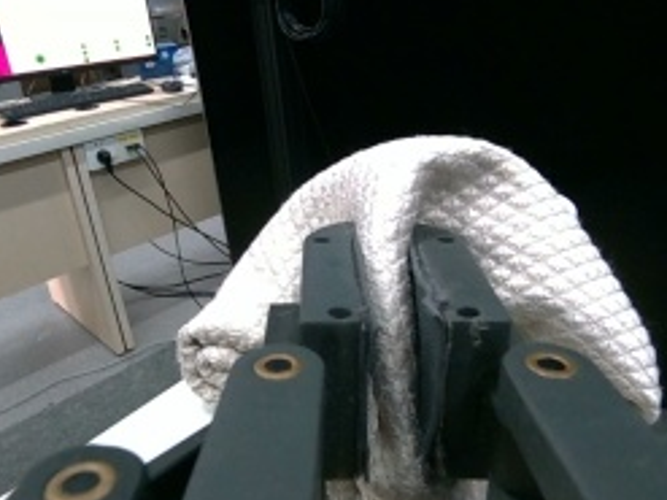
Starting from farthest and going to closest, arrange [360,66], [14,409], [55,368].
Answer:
[55,368], [14,409], [360,66]

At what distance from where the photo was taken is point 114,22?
1826 millimetres

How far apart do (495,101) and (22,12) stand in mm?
1397

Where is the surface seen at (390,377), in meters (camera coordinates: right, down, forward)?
(0.009, 0.019, 0.090)

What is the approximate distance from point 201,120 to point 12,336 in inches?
39.74

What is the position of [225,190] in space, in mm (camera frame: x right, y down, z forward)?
(-297, -164, 1609)

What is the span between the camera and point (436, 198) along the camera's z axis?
0.364 feet

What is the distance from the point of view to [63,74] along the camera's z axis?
183.6cm

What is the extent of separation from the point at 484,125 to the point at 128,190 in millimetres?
1028

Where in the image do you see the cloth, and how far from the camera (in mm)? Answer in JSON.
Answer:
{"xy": [530, 244], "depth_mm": 103}

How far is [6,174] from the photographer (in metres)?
1.46

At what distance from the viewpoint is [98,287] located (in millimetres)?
1741

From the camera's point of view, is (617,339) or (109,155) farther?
(109,155)

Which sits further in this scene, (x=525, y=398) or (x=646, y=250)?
(x=646, y=250)

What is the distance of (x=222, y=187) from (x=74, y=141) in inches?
15.87

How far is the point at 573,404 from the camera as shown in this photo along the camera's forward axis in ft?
0.21

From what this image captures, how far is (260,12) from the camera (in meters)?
1.41

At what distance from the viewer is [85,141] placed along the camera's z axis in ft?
5.09
